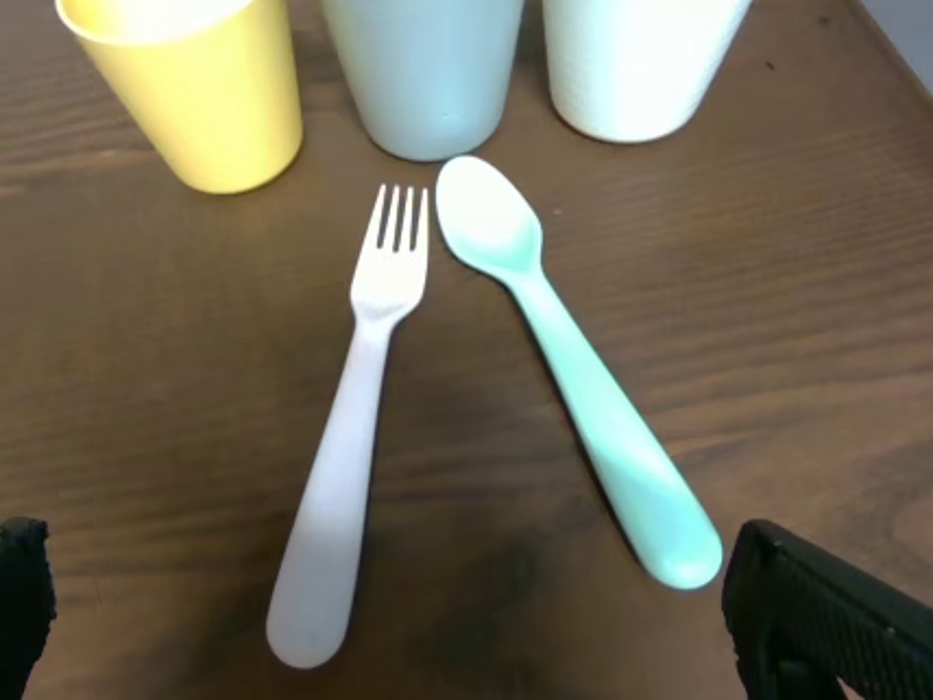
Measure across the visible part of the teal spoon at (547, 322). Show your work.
Real size: about 16.5 cm
Edges: (449, 161), (705, 580)
Size in pixels = sqrt((705 - 449)^2 + (580 - 161)^2) = 491 px
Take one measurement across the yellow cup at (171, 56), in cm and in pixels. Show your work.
Real size: about 6.5 cm
Edges: (96, 67), (288, 40)
Size in pixels = sqrt((288 - 96)^2 + (67 - 40)^2) = 194 px
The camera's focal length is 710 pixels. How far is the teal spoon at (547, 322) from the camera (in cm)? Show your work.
Distance from the camera = focal length * real size / size in pixels = 710 * 16.5 / 491 = 23.9 cm
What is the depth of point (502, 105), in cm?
27.7
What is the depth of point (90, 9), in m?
0.245
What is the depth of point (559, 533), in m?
0.200
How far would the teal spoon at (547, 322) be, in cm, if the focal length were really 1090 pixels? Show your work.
Distance from the camera = focal length * real size / size in pixels = 1090 * 16.5 / 491 = 36.6 cm
